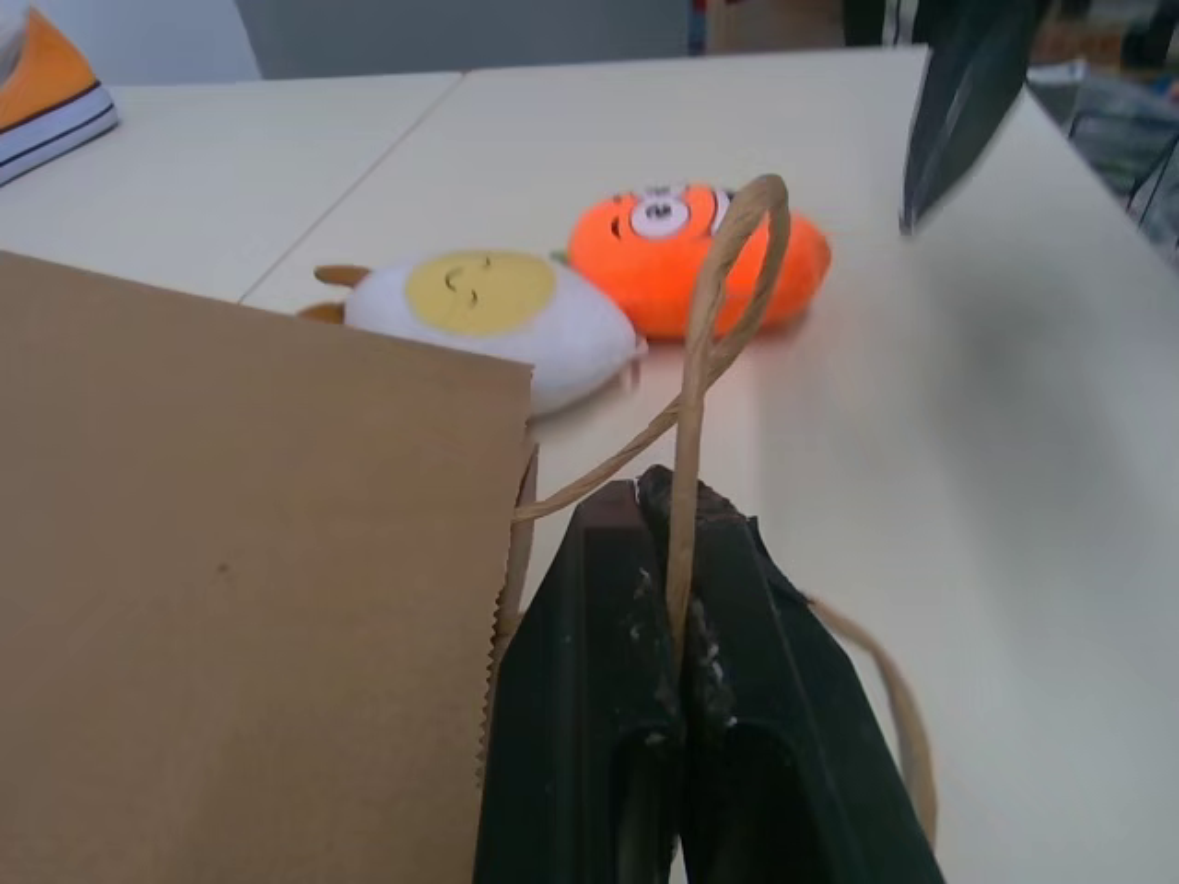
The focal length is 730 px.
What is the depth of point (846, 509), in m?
0.21
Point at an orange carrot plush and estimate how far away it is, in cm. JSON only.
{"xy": [640, 244], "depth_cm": 25.2}
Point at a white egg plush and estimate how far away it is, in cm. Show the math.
Position in the image: (509, 304)
Edge pixels: (396, 266), (617, 372)
Size in the image = sqrt((617 - 396)^2 + (372 - 266)^2) = 245 px
True size ≈ 8.3 cm
Depth = focal length * true size / size in the image = 730 * 8.3 / 245 = 24.7 cm
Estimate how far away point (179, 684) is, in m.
0.11
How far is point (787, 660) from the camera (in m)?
0.06
